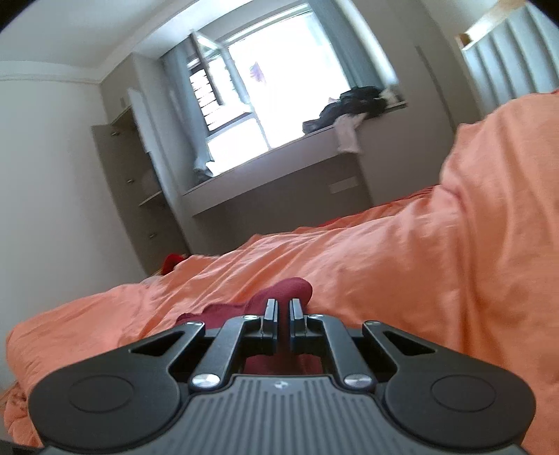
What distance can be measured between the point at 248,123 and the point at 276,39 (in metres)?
1.046

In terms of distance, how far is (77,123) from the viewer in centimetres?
160.4

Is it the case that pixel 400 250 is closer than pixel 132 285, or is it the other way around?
pixel 400 250

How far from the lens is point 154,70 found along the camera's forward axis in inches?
76.63

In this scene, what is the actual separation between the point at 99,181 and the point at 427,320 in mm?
2438

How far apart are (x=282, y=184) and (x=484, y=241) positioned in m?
2.124

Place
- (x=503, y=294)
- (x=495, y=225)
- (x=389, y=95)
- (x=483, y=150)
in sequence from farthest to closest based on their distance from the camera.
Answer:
1. (x=389, y=95)
2. (x=483, y=150)
3. (x=495, y=225)
4. (x=503, y=294)

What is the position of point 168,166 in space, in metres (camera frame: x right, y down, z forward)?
(-0.942, -0.647, 1.923)

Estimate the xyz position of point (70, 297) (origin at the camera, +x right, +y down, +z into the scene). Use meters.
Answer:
(-1.524, 0.367, 1.374)

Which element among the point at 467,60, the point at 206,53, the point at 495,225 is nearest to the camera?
the point at 495,225

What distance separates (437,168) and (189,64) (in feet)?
8.285

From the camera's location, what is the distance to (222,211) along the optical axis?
8.153 feet

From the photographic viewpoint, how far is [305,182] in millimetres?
2261

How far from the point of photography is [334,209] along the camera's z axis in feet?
7.497

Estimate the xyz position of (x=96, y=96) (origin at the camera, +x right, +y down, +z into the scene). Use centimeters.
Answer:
(-190.5, -152.1, 181.2)

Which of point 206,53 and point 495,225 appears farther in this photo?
point 206,53

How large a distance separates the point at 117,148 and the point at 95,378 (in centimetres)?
270.1

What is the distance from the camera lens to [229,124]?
91.45 inches

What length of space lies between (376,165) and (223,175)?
1.109 meters

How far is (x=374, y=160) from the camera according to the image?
1581mm

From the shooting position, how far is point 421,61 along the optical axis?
1272mm

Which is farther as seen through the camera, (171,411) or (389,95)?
(389,95)

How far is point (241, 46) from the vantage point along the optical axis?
218.1 centimetres
